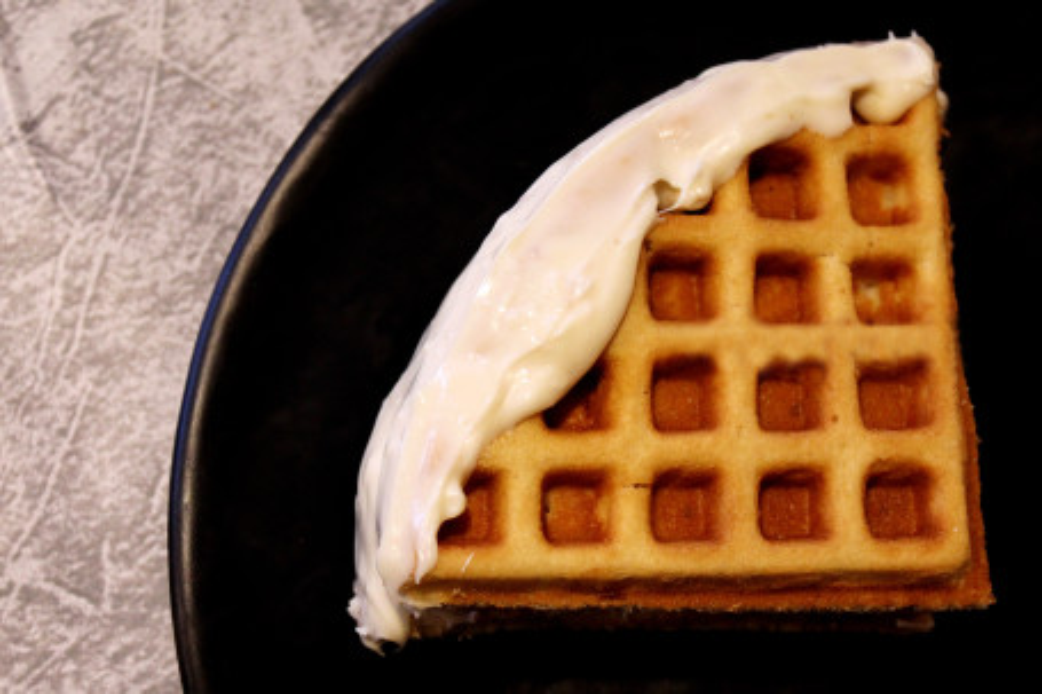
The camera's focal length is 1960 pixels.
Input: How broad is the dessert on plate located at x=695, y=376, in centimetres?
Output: 9.4 centimetres
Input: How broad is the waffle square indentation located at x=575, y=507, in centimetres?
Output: 1.2 centimetres
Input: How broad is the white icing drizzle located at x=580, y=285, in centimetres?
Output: 2.6 centimetres
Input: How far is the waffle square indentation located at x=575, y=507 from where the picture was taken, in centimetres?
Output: 32.0 centimetres
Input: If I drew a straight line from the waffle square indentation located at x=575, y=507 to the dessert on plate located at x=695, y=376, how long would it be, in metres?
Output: 0.029 metres
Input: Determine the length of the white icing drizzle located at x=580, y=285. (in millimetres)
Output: 127 millimetres
